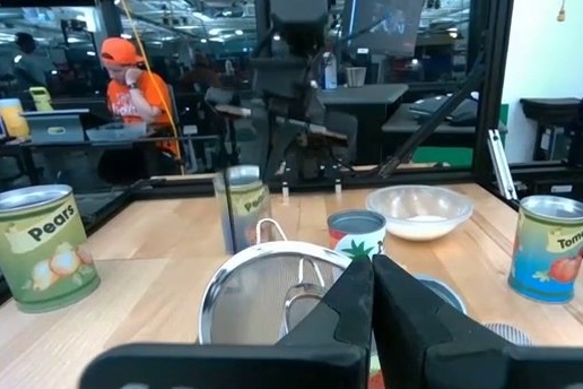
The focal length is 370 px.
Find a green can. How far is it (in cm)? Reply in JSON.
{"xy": [31, 218], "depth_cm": 30.1}
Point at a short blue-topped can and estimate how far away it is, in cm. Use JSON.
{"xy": [553, 224], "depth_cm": 36.3}
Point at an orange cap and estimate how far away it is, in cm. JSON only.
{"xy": [119, 53], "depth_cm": 217.2}
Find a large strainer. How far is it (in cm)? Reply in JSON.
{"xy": [269, 284], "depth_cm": 30.0}
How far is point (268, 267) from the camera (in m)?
0.31
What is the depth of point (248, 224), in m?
0.42
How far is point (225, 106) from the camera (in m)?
0.45
